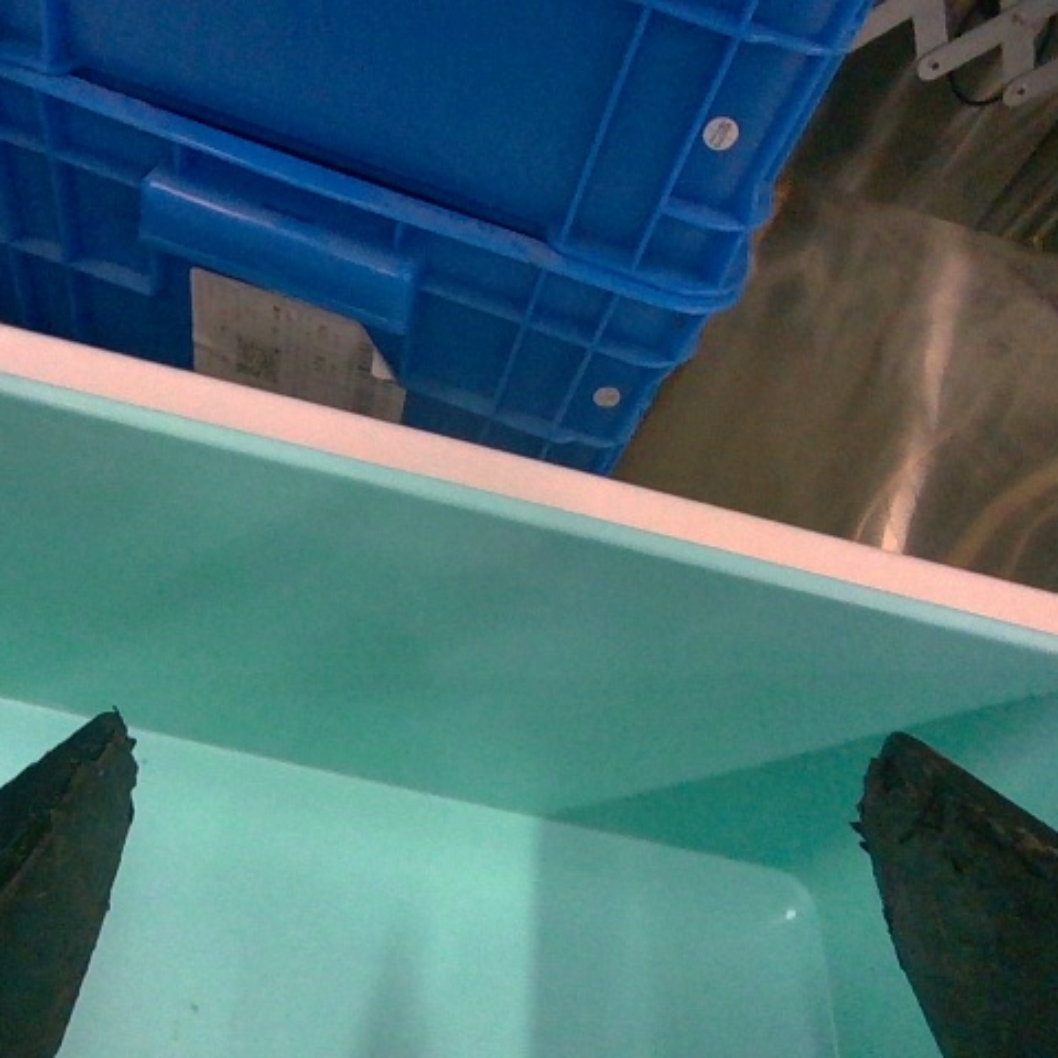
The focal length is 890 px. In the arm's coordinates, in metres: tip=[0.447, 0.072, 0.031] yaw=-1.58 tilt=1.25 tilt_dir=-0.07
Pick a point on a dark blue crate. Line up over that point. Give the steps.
Dark blue crate: pixel (521, 347)
Going straight down, the gripper lands at: (365, 1005)
Error right in the image ≈ 0.045 m
Error up in the image ≈ 0.225 m
Image right, in the arm's axes = (cos(yaw), sin(yaw)) = (cos(-1.58), sin(-1.58)) = (-0.009, -1.000)
Image up, in the arm's axes = (-sin(yaw), cos(yaw)) = (1.000, -0.009)
Move = error right × image right + error up × image up = 0.045 × (-0.009, -1.000) + 0.225 × (1.000, -0.009) = (0.225, -0.047) m
New position = tip + move = (0.447, 0.072) + (0.225, -0.047) = (0.672, 0.025) m
Length of the move = √(0.225² + (-0.047)²) = 0.230 m
Lined up before moving (within 0.02 m)? 0.230 ≥ 0.02, so no
